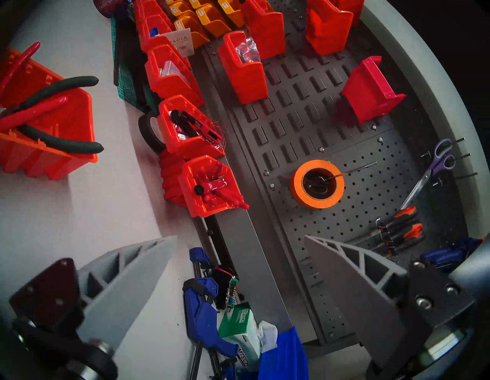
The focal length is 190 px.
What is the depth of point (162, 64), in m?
0.408
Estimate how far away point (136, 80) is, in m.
0.491
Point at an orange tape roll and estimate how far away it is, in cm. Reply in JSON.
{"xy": [310, 190], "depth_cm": 42.4}
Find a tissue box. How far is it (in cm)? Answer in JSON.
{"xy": [238, 329], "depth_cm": 37.4}
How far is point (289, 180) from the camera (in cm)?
47.3
